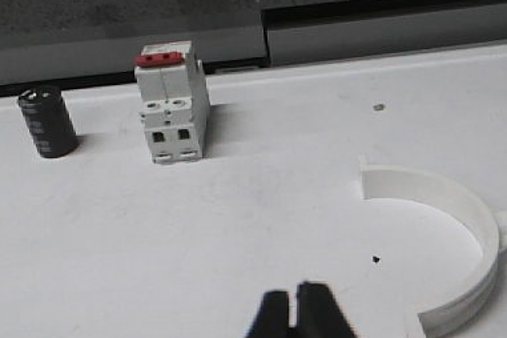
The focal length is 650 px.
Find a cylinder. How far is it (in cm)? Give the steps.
Position in the image: (44, 108)
Edges: (35, 87), (62, 155)
Apparent span = sqrt((62 - 35)^2 + (155 - 87)^2) = 73 px
Actual span ≈ 5.3 cm
Depth = focal length * actual span / apparent span = 650 * 5.3 / 73 = 47.2 cm
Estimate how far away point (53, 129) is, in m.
0.474
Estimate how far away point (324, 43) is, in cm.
57.0
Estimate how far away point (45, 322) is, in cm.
34.8
